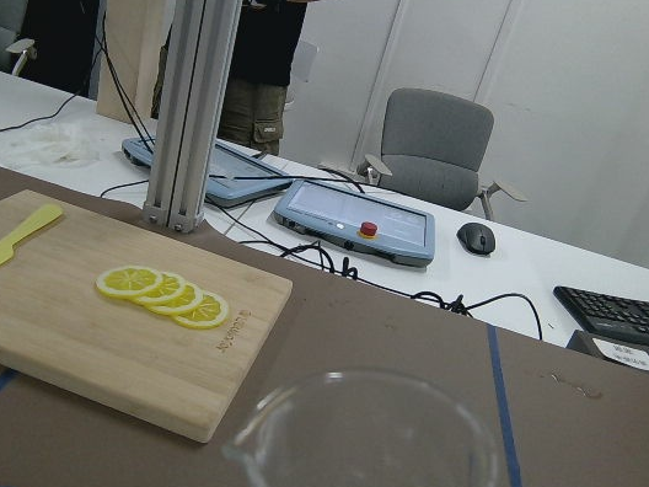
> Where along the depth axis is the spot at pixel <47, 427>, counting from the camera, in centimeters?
39 cm
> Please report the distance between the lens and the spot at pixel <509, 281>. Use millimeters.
1065 mm
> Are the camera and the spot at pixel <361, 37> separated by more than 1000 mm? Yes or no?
Yes
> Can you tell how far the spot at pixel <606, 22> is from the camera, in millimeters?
2229 mm
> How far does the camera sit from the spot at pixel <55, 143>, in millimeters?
1030 mm
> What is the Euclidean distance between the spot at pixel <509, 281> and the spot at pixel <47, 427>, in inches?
34 in
